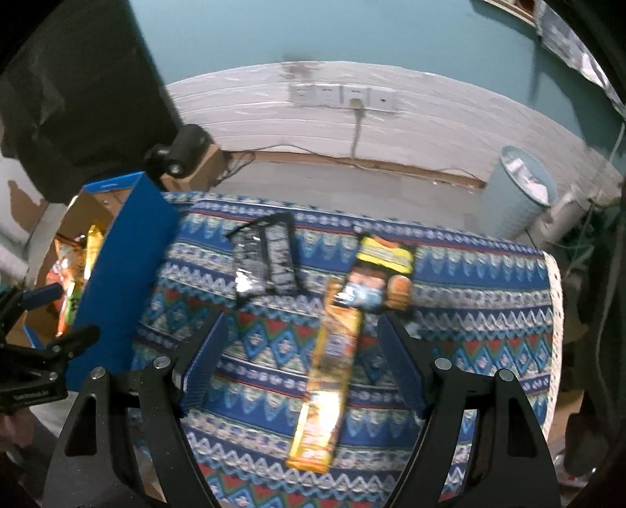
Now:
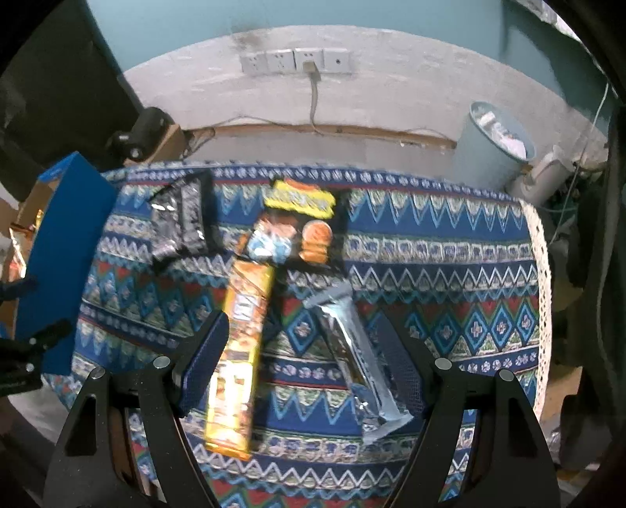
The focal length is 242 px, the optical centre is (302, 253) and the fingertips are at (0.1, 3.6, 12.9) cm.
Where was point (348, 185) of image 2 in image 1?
[417, 241]
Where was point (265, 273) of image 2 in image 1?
[352, 316]
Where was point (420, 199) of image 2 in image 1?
[470, 255]
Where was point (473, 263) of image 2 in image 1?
[505, 308]
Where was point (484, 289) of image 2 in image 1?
[512, 329]
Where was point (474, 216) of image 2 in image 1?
[508, 268]
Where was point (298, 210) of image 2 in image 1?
[385, 265]
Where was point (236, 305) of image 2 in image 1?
[328, 343]
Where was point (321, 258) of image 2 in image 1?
[403, 306]
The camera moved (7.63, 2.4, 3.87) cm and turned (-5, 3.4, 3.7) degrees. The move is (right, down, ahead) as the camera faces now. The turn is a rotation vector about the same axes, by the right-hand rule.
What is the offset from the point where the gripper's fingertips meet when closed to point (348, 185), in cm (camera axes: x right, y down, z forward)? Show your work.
Match in image 1: (417, 241)
Lens distortion: too large to triangulate
Depth by eye ≈ 25.1 cm
Right of the camera ≈ 5.0 cm
Down from the camera ≈ -7.3 cm
From the fingertips = (right, down, depth) - fingertips = (5.0, -7.3, 25.1) - (0.1, 3.6, 12.9) = (4.9, -10.9, 12.2) cm
Between the fingers? no
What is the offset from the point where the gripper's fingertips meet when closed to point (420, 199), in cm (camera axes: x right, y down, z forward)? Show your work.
Match in image 1: (470, 255)
Lens distortion: too large to triangulate
Depth by eye ≈ 23.7 cm
Right of the camera ≈ 12.9 cm
Down from the camera ≈ -5.9 cm
From the fingertips = (right, down, depth) - fingertips = (12.9, -5.9, 23.7) - (0.1, 3.6, 12.9) = (12.8, -9.5, 10.8) cm
Between the fingers? no
